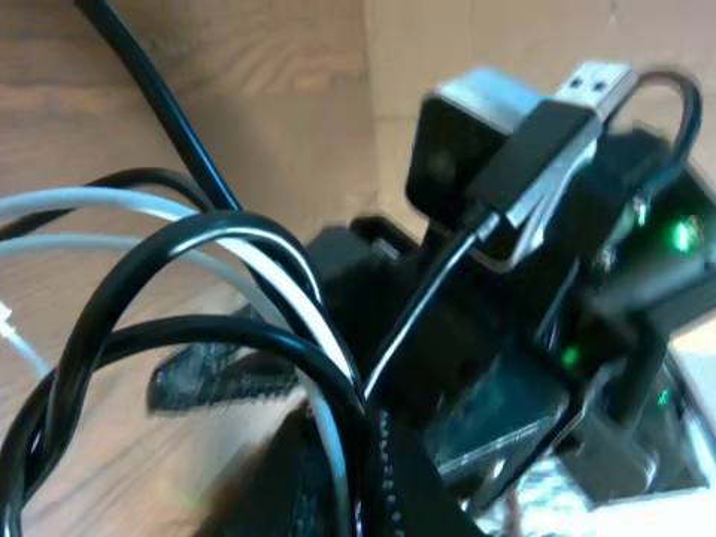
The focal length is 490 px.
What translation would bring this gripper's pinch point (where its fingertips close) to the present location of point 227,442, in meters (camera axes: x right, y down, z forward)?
(-0.131, 0.144, 0.397)

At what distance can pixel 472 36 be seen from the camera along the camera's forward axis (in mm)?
754

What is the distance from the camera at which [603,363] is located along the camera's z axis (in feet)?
0.705

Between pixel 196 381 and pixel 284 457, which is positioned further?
pixel 196 381

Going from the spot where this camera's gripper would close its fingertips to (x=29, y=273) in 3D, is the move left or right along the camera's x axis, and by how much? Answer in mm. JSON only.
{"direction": "left", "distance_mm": 198}

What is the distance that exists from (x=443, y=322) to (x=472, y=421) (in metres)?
0.032

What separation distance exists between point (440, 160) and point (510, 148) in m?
0.021

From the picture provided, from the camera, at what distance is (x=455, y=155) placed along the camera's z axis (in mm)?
127

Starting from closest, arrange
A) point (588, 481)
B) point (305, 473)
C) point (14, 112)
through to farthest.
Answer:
1. point (305, 473)
2. point (588, 481)
3. point (14, 112)

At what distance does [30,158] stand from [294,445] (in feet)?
0.975

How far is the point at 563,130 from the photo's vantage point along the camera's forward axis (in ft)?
0.364

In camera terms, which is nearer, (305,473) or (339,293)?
(305,473)

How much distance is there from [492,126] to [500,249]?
0.031 meters

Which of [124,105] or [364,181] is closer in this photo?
[124,105]

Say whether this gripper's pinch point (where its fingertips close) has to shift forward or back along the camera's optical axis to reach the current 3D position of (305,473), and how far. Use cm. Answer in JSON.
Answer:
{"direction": "back", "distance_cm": 2.5}

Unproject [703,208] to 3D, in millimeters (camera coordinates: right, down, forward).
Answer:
(120, -21, 169)

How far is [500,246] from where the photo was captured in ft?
0.413

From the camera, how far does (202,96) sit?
431 mm

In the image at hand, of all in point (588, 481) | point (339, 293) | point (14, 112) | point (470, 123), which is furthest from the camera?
point (14, 112)

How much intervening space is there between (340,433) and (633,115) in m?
0.791

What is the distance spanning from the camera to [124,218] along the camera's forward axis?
35.1 centimetres

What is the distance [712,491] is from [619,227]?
19.1 centimetres

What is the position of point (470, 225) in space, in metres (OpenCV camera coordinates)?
(0.028, -0.011, 0.120)

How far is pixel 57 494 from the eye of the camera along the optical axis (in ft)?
1.030

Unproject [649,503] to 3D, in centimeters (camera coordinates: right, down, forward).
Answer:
(14.5, 11.7, 24.0)

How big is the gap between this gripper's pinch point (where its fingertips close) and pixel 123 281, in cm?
5.1

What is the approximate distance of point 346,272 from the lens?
0.150 metres
